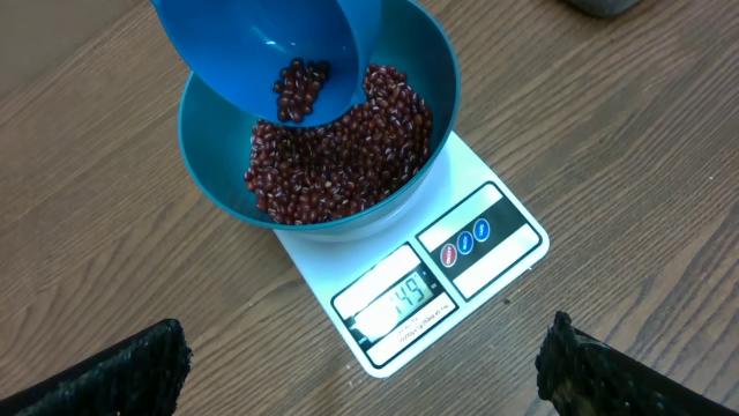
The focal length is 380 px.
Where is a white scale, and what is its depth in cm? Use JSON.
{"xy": [401, 276], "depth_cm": 25.5}
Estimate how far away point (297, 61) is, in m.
0.195
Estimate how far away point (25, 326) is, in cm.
31.0
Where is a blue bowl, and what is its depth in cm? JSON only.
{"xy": [413, 45], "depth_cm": 24.8}
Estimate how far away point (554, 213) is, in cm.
27.2
